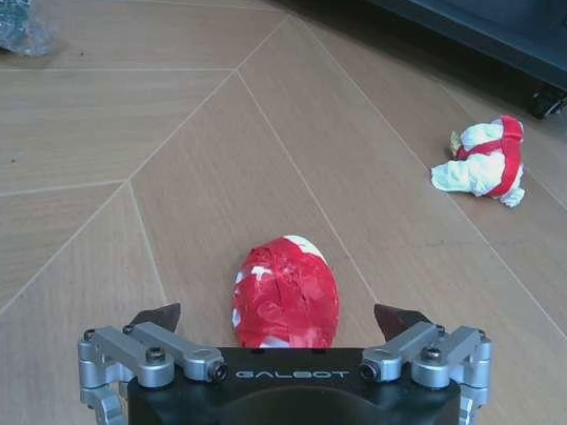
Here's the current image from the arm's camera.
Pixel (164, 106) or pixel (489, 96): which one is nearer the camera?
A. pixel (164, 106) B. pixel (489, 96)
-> A. pixel (164, 106)
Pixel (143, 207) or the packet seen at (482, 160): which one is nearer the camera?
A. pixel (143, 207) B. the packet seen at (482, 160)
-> A. pixel (143, 207)
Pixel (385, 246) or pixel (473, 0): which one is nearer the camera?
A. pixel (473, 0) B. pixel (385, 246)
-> B. pixel (385, 246)
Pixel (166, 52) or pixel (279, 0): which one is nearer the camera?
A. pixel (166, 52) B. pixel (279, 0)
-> A. pixel (166, 52)
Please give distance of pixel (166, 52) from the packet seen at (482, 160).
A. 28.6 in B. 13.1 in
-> B. 13.1 in
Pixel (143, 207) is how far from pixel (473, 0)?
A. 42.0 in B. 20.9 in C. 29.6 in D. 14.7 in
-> B. 20.9 in
